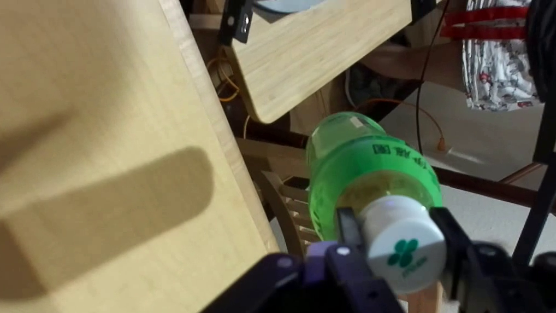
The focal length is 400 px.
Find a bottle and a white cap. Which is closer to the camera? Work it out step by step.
Bottle: at (371, 175), depth ~ 17.6 cm
White cap: at (403, 236), depth ~ 14.2 cm
Comparison: 14.2 < 17.6
Closer: white cap
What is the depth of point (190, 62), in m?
0.376
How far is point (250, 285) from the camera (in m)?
0.108
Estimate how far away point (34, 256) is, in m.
0.320
